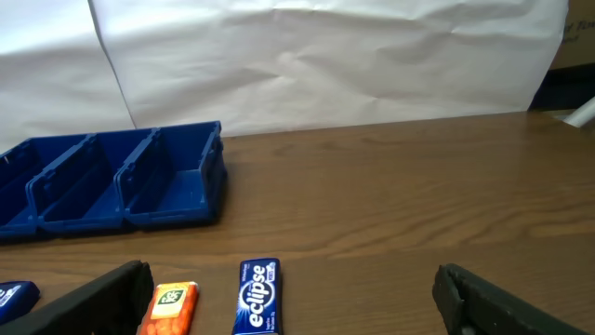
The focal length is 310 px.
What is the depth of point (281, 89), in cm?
55.9
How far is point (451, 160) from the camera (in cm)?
47.7
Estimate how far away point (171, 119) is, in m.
0.58
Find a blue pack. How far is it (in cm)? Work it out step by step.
Pixel: (258, 296)
Edges: (238, 296), (280, 296)
Size in the image = 280 − 238 = 42 px
Real size ≈ 3.6 cm
Depth = focal length × real size ÷ size in the image = 310 × 3.6 ÷ 42 = 26.6 cm
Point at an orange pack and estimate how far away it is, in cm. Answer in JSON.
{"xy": [170, 312], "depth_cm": 26.0}
